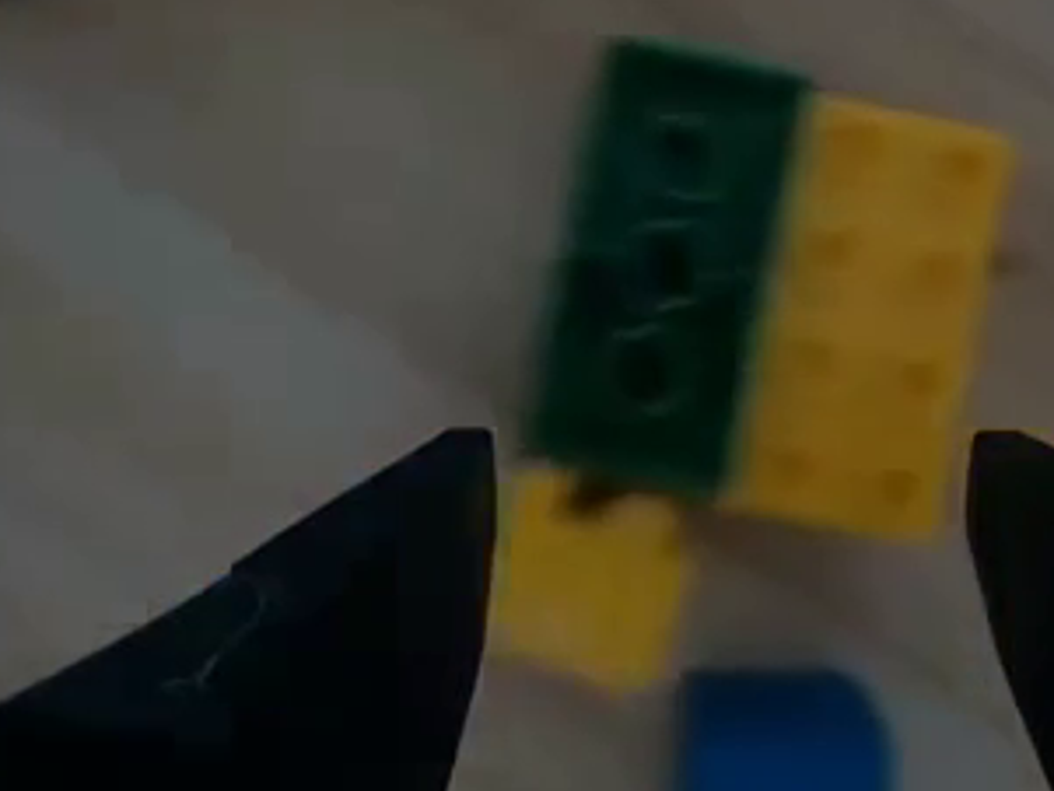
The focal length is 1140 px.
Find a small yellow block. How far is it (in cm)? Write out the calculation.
Location: (593, 586)
Endpoints: (574, 678), (597, 508)
Span in the image = √((597 − 574)² + (678 − 508)²) = 172 px
True span ≈ 2.4 cm
Distance = focal length × true span / span in the image = 1140 × 2.4 / 172 = 15.9 cm
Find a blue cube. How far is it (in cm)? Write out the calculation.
Location: (782, 747)
Endpoints: (677, 785), (891, 785)
Span in the image = 891 − 677 = 214 px
True span ≈ 3.1 cm
Distance = focal length × true span / span in the image = 1140 × 3.1 / 214 = 16.5 cm
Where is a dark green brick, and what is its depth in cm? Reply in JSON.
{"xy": [667, 274], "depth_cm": 17.1}
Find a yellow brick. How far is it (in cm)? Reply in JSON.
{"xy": [901, 320], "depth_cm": 17.0}
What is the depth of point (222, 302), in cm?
19.4
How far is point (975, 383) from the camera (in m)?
0.19
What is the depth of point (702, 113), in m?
0.17
